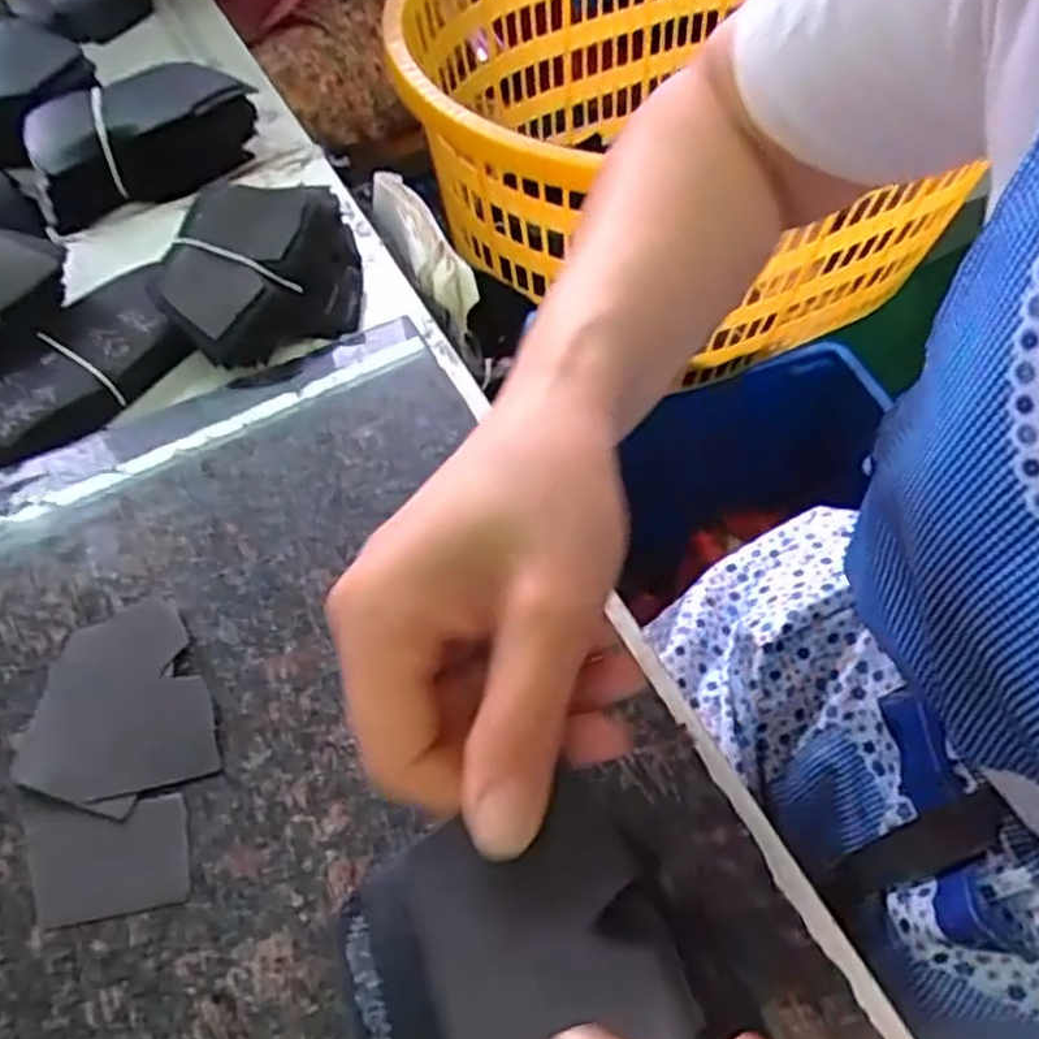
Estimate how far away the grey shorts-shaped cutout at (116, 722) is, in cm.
32.2
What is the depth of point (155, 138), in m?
0.537
